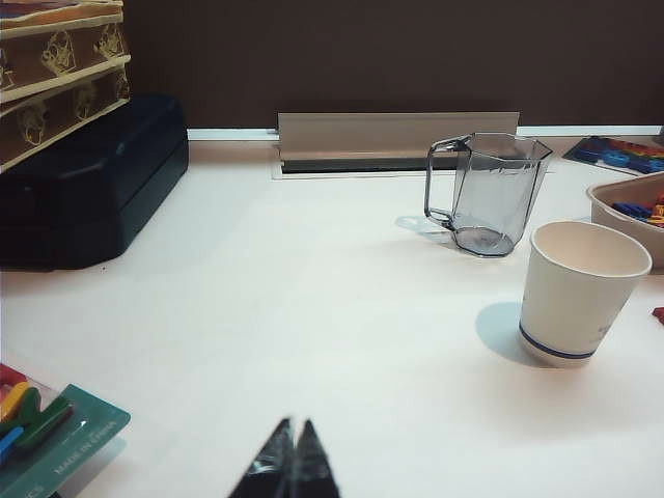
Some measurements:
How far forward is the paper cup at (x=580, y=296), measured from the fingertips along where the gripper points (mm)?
About 181 millimetres along the axis.

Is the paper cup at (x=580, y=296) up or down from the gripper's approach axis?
It's down.

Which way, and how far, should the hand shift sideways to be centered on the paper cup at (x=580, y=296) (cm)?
About 15.7 centimetres right.

